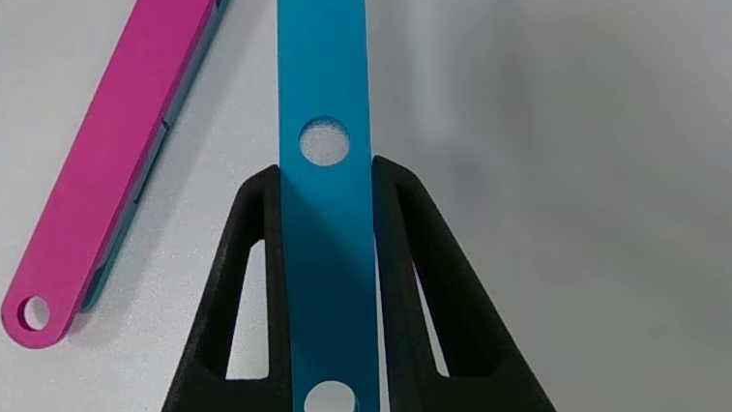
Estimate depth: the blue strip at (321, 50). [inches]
approximately 5.1 inches
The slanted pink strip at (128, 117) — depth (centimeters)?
approximately 16.2 centimeters
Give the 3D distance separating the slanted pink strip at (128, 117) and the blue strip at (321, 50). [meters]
approximately 0.063 meters
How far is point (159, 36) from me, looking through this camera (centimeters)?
approximately 16.3 centimeters
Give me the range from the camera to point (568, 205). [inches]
approximately 6.7 inches
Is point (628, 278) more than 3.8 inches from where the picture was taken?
yes
